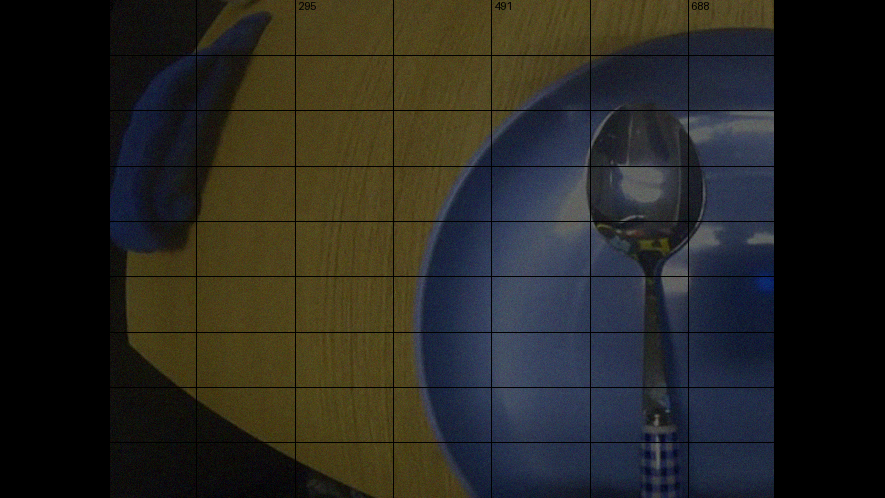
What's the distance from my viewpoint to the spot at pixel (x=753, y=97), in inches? 4.5 inches
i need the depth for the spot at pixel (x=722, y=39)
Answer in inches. 4.3 inches
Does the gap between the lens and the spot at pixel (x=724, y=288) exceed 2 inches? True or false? true
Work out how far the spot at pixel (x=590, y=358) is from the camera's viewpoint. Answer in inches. 5.4 inches
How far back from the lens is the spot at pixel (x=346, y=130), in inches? 8.9 inches
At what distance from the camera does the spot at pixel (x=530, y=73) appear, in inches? 6.7 inches
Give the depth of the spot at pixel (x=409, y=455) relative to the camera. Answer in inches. 7.4 inches
